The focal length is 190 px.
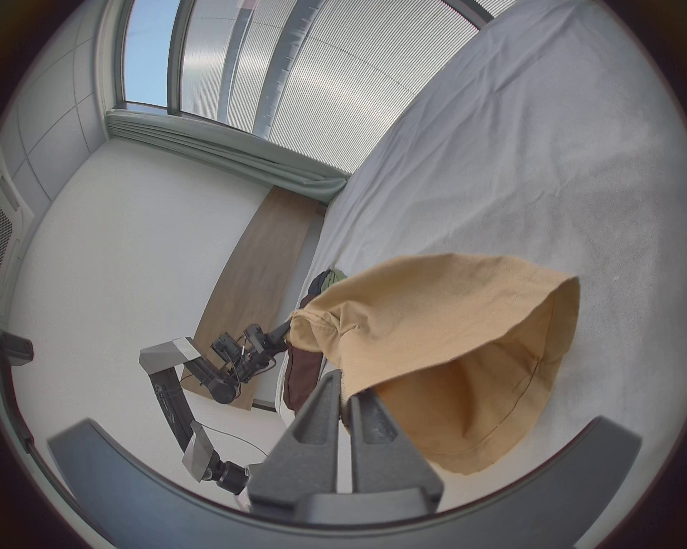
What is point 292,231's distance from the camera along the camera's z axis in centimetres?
125.2

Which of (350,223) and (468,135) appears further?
(350,223)

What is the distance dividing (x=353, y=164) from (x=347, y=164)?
3.9cm

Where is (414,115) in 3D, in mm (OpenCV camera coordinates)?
(295, -652, 582)

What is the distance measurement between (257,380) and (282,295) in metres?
0.492

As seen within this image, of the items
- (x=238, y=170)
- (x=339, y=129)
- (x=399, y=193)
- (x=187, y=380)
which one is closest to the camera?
(x=399, y=193)

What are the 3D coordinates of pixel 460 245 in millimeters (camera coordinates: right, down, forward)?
(167, -42, 234)

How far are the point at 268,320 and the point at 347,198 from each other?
0.809 meters

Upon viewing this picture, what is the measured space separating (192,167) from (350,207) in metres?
1.424

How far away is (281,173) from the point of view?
1171 millimetres

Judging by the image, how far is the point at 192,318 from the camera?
2.712ft

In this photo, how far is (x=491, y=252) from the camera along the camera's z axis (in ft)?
0.613

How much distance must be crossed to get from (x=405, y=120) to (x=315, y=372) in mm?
1030

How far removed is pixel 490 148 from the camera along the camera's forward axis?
217 millimetres

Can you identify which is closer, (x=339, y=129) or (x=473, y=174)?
(x=473, y=174)

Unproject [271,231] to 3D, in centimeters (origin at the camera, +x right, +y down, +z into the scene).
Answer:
(-48.5, -29.2, 118.5)

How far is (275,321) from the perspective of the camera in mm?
990

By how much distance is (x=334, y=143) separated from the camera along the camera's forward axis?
1076 millimetres

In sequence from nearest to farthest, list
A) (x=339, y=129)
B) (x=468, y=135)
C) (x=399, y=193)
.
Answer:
(x=468, y=135) < (x=399, y=193) < (x=339, y=129)

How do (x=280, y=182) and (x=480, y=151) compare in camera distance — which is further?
(x=280, y=182)

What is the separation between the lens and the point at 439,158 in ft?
1.127

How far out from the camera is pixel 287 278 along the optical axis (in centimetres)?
111.9

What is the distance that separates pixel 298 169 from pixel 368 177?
65.1 cm
